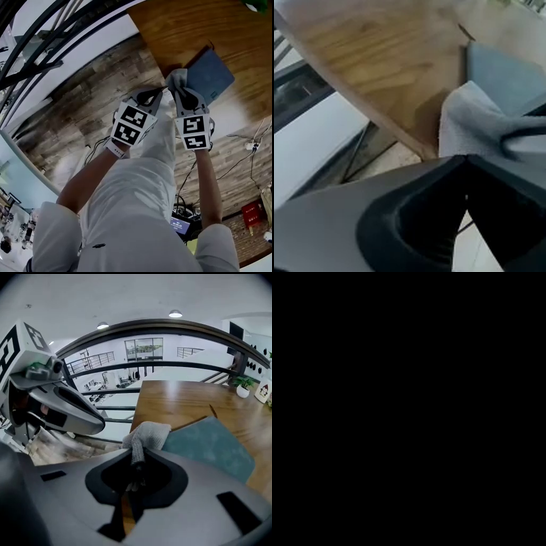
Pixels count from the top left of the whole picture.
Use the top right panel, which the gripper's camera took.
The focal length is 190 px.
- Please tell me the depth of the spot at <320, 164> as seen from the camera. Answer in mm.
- About 776 mm from the camera.
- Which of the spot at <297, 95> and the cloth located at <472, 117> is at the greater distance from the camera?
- The spot at <297, 95> is the more distant one.
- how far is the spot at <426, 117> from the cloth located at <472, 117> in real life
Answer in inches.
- approx 1.8 in
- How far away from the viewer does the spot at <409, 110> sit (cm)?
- Looks like 18.0 cm.
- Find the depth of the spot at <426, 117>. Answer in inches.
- It's 7.1 in away.
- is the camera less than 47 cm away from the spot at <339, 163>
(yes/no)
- No.
